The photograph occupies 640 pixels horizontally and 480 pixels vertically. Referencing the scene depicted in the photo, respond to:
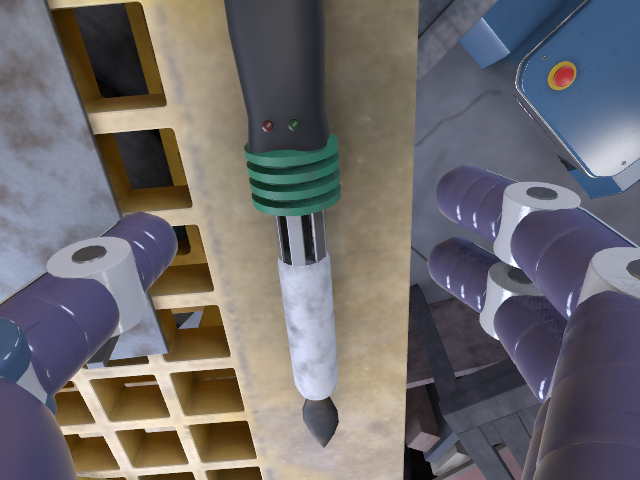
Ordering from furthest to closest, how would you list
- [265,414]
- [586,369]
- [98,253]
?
[265,414]
[98,253]
[586,369]

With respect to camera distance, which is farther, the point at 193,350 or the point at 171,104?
the point at 193,350

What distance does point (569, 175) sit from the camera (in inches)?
44.87

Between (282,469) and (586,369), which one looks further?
(282,469)

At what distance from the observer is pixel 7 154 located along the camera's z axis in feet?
0.63

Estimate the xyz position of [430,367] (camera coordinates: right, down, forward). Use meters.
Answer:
(0.265, 0.306, 1.042)

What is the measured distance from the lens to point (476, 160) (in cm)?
111.0

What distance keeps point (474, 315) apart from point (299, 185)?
1.19 m

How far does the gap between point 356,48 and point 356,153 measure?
4.5 centimetres

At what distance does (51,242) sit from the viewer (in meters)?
0.22

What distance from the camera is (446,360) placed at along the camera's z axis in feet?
3.39

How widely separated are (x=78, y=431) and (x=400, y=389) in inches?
8.71

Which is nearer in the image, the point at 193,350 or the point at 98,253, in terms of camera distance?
the point at 98,253

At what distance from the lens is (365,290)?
0.24 metres

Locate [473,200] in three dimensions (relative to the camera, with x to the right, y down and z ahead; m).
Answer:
(0.039, -0.010, 0.110)

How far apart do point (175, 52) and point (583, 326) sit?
0.17m

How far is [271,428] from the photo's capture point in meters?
0.30

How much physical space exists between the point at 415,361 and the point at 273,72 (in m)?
1.13

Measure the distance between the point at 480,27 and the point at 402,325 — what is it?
721 mm

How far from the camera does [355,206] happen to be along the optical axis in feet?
0.71

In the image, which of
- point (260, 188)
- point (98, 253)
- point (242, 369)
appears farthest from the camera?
point (242, 369)

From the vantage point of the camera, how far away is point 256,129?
0.16 meters

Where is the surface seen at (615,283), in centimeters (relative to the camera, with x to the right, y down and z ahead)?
(4.7, 0.7, 6.9)
